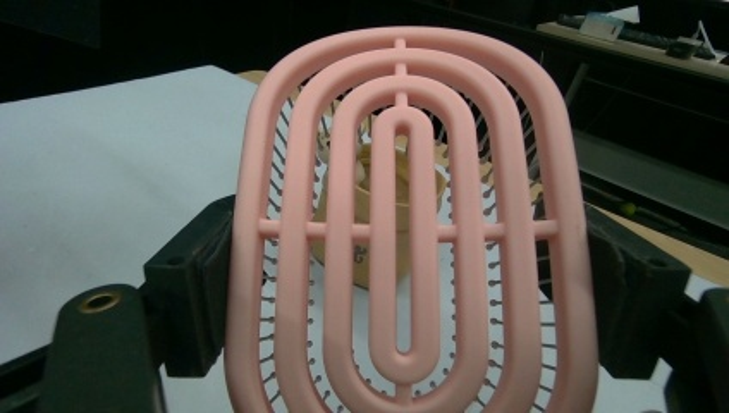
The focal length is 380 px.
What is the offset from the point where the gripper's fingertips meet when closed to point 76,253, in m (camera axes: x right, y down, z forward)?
(-0.196, 0.025, 0.130)

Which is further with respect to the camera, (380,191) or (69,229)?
(69,229)

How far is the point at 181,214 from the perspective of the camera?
0.29m

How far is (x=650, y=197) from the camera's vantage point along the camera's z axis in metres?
1.43

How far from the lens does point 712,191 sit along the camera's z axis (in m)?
1.30

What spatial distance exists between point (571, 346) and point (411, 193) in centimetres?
3.8

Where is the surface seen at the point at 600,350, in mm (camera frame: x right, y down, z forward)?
(41, 25, 65)

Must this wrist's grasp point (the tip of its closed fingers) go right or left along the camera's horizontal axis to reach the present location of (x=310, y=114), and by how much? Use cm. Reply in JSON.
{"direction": "left", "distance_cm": 2.0}

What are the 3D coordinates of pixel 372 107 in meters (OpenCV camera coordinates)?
(0.002, -0.022, 0.083)

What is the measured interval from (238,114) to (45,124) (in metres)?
0.18

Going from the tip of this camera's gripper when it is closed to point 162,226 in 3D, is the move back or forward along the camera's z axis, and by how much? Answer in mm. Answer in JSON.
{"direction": "forward", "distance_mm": 162}

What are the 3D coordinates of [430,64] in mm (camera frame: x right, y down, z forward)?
(15, -32, 84)

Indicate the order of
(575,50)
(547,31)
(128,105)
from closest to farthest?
(128,105) < (575,50) < (547,31)

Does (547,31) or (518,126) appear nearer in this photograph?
(518,126)

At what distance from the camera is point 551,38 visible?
3.111 ft

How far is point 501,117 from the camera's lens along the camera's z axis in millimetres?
74

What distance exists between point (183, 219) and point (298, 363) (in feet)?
0.82

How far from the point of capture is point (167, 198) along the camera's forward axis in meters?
0.30

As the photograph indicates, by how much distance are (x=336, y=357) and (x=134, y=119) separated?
0.42m

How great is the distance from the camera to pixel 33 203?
0.27 metres

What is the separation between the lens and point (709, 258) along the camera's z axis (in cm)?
37.5

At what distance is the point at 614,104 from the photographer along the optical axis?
1374mm

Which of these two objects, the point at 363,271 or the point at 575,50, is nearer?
the point at 363,271

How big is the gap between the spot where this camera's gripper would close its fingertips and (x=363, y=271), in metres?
0.14

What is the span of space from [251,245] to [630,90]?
1.65 m

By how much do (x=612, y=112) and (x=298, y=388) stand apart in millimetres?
1670

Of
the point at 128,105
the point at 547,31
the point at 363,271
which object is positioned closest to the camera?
the point at 363,271
